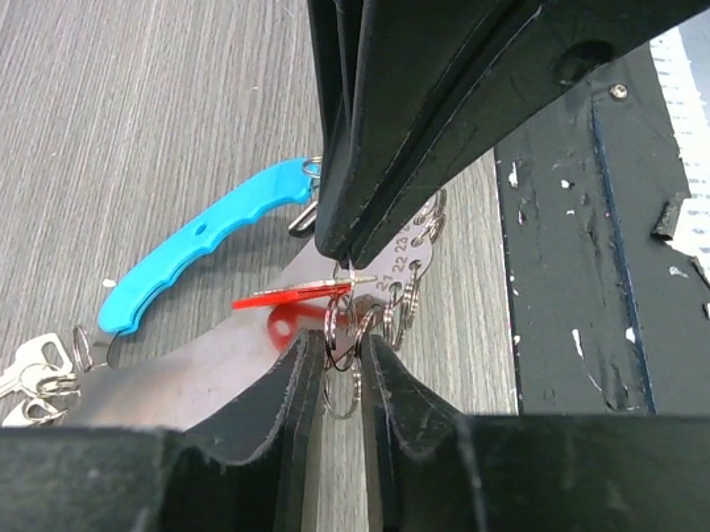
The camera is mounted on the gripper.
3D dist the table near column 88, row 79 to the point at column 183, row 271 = 13.3 cm
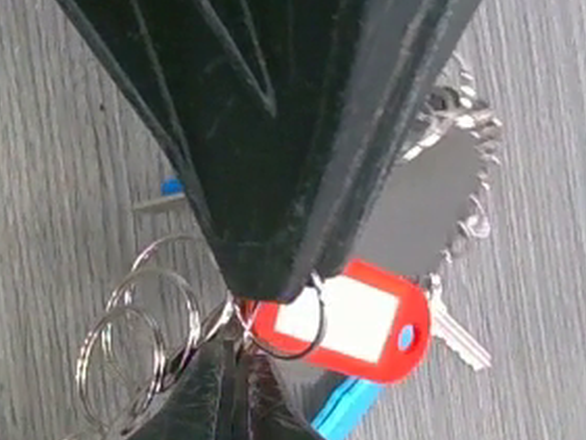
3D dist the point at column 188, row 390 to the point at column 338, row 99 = 4.8 cm
